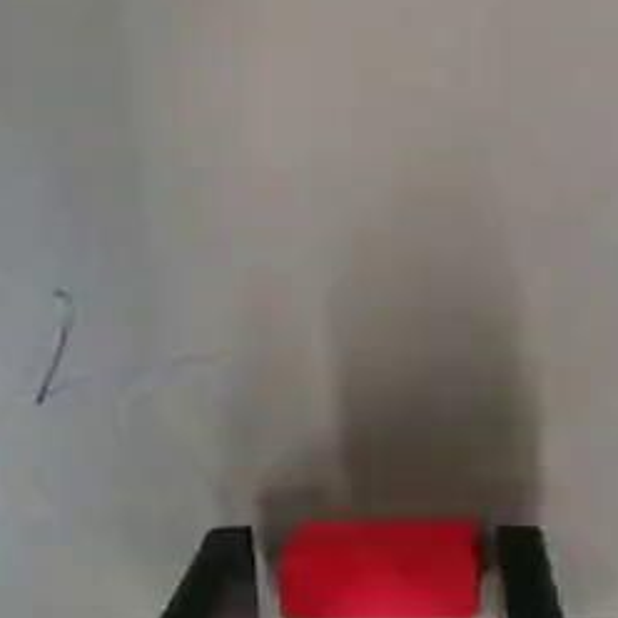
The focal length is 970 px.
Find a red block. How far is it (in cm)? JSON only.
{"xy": [389, 569], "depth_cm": 14.9}
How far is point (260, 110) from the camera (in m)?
0.151
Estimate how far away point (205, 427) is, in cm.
15.9
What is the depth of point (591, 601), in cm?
15.8
